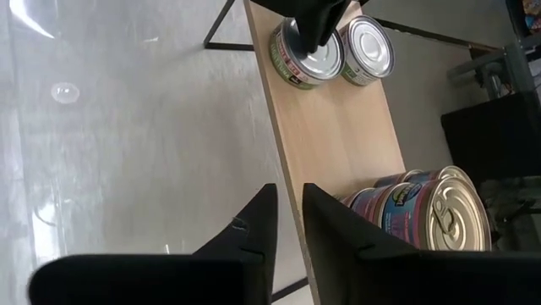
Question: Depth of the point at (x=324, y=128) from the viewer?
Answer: Around 33 centimeters.

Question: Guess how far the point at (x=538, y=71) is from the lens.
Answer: I'd say 220 centimeters.

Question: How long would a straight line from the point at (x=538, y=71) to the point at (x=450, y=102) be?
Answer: It comes to 62 centimeters.

